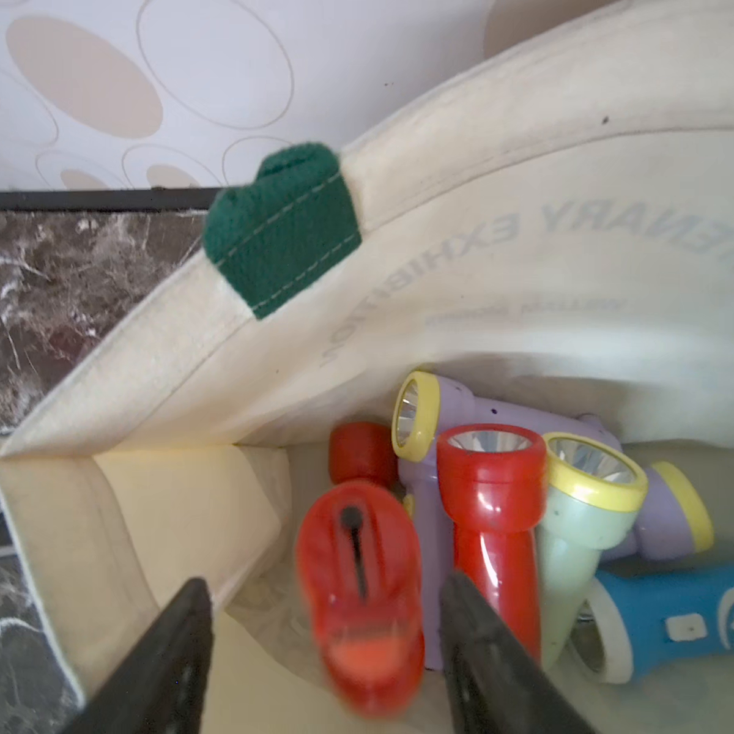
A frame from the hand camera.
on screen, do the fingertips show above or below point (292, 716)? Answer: above
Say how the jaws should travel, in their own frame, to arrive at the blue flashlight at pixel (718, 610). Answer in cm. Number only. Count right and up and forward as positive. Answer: 19.2, -10.2, 6.9
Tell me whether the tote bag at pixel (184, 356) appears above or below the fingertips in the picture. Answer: above
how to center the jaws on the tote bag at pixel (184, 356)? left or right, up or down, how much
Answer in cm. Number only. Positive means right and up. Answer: -4.0, 3.9
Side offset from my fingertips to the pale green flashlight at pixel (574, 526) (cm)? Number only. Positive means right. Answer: 10.7
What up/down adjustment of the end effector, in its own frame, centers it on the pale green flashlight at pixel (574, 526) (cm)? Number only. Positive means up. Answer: -5.0
